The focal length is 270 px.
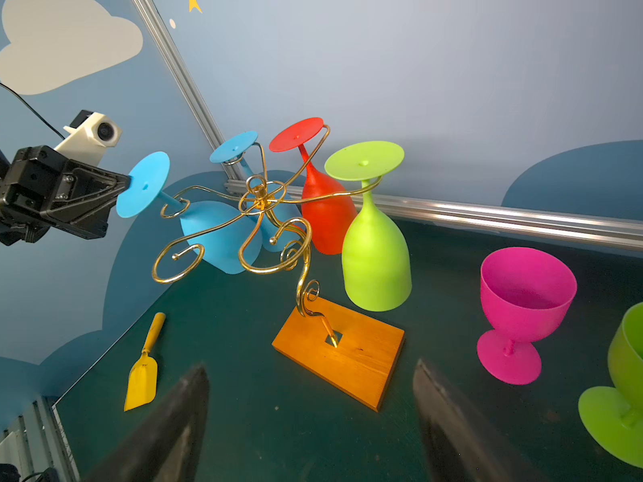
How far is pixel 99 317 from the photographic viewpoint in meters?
0.71

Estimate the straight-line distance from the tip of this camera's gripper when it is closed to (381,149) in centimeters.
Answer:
24.1

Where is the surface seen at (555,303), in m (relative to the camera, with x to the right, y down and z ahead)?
(0.271, 0.068, 0.340)

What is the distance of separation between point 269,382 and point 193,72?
79.9 cm

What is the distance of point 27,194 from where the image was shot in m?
0.26

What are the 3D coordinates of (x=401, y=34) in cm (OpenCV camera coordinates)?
(12.8, -31.3, 43.3)

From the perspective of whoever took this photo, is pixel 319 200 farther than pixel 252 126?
No

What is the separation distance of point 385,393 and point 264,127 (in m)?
0.66

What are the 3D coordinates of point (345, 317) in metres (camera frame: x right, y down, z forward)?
(0.045, 0.134, 0.530)

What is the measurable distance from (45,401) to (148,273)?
0.35 meters

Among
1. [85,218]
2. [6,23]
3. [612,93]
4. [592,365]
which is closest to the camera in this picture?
[85,218]

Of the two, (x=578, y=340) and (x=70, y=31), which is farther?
(x=70, y=31)

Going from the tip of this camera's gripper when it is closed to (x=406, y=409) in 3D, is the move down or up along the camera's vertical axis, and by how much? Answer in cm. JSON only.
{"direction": "down", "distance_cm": 18.1}

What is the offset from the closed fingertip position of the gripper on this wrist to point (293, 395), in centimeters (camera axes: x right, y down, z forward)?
(-4.4, 19.8, 37.5)

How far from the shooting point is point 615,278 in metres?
0.46

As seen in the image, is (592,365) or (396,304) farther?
(592,365)

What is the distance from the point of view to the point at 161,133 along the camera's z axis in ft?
2.46

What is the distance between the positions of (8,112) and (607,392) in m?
1.10

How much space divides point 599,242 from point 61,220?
0.73 m

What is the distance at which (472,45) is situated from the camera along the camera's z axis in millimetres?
397

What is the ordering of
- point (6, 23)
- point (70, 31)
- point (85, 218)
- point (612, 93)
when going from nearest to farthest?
point (85, 218)
point (612, 93)
point (6, 23)
point (70, 31)

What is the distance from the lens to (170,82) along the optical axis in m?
0.74

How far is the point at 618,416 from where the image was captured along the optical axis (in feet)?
1.16

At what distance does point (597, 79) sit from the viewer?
35.7 centimetres

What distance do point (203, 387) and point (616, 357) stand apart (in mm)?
373

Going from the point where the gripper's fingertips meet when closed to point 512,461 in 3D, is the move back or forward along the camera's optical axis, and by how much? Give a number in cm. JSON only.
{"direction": "back", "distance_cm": 3.4}

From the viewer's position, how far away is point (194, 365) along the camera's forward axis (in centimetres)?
57.5
